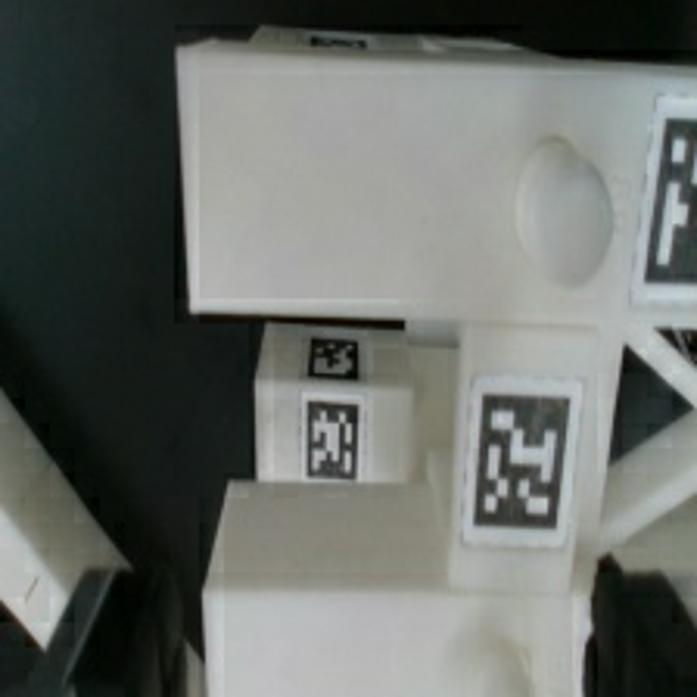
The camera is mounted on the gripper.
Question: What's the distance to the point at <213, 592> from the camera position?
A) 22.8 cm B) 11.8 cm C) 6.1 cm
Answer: B

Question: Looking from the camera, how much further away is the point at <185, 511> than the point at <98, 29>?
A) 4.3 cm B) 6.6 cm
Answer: A

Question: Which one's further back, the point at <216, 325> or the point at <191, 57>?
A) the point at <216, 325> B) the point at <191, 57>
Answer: A

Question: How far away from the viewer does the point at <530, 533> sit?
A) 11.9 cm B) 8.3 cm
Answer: A

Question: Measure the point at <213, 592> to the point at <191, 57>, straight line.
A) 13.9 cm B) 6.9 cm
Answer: B

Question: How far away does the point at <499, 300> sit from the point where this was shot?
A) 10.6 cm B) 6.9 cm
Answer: A

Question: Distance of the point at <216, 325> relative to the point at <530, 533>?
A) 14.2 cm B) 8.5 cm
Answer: A

